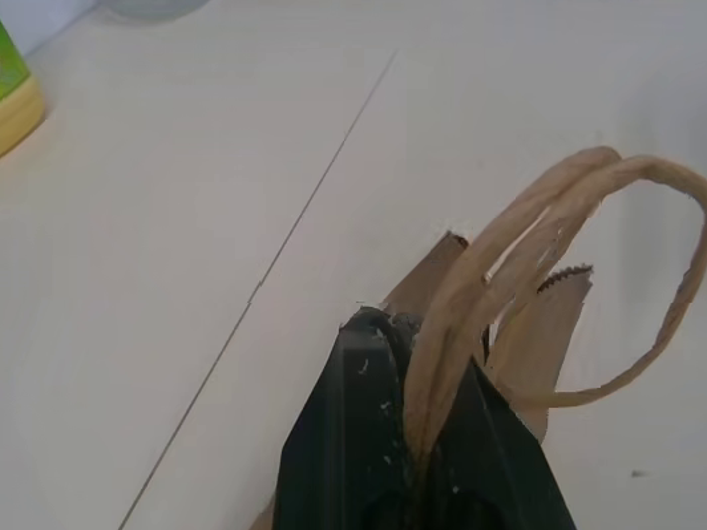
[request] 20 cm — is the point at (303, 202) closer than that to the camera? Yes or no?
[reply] No
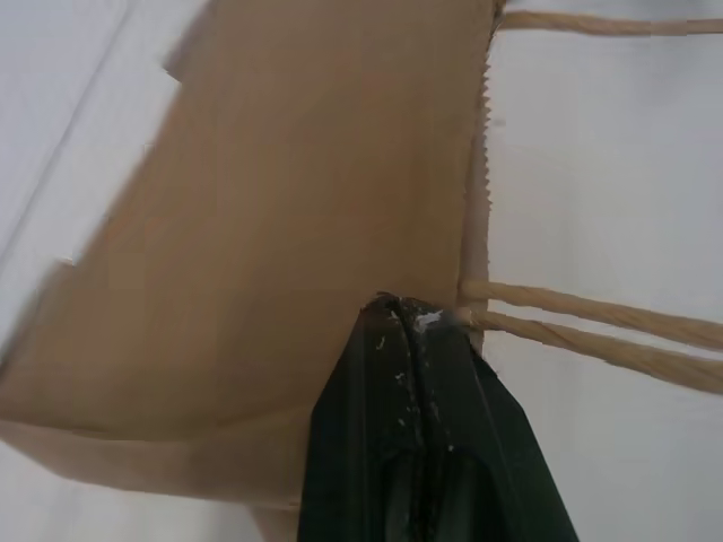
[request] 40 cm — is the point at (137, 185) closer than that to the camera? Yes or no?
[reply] Yes
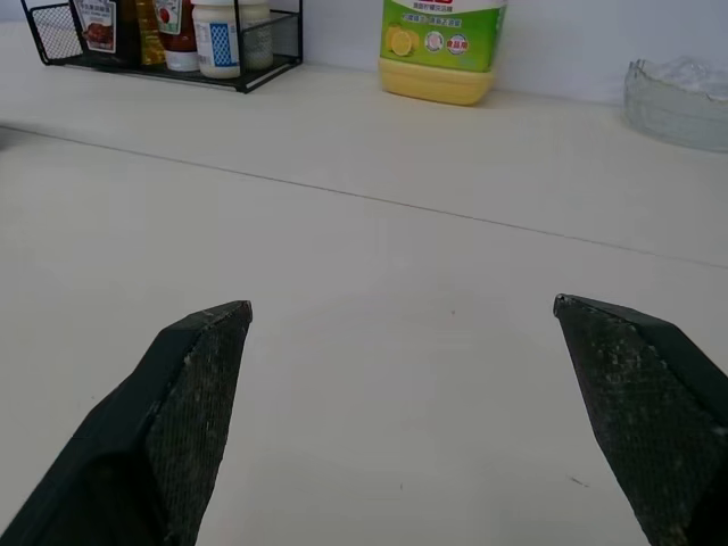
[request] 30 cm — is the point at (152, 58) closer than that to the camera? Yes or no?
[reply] No
